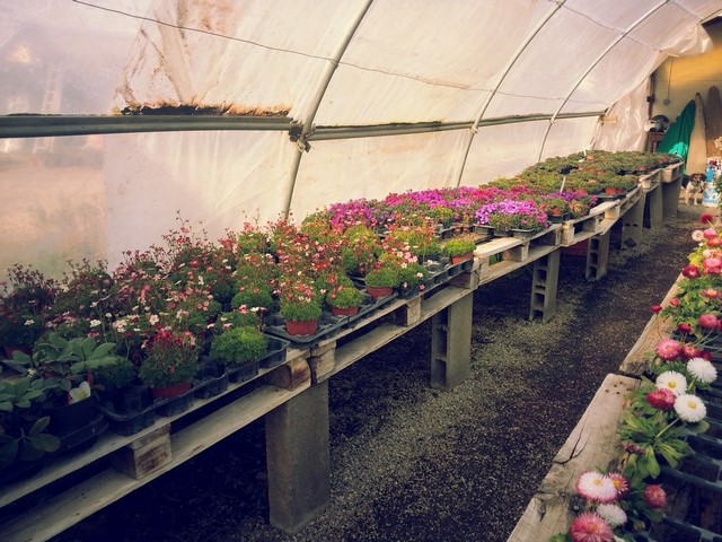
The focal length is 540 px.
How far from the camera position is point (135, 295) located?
9.59 ft

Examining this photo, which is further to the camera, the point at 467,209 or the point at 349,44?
the point at 467,209

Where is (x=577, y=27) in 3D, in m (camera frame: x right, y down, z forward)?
(2.95, -3.32, 7.42)

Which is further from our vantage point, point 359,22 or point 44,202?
point 359,22

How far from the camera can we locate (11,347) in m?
2.62

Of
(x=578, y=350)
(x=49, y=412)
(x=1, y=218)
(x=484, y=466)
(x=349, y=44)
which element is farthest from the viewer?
(x=578, y=350)

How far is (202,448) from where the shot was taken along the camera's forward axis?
2.37 metres

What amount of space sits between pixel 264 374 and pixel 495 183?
6039 millimetres

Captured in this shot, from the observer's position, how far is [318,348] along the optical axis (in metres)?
2.94

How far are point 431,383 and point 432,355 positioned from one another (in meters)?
0.25

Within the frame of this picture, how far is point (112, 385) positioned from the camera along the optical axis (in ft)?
7.29

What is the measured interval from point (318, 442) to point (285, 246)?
4.57ft

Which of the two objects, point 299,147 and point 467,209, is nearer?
point 299,147

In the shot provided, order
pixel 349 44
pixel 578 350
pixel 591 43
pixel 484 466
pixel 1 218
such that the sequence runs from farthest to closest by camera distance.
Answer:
pixel 591 43 > pixel 578 350 > pixel 349 44 > pixel 484 466 > pixel 1 218

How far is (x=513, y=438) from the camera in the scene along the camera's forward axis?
3.92 metres

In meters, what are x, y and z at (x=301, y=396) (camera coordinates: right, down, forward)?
(-0.32, 0.67, 2.91)

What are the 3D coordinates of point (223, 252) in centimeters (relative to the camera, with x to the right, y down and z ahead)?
(-92, -12, 365)

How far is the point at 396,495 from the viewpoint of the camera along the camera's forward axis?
332 cm

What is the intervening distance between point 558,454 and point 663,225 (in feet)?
34.8

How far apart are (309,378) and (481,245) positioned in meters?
2.59

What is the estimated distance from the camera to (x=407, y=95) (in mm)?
5695

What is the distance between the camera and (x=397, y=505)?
10.6ft

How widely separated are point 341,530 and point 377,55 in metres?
3.74
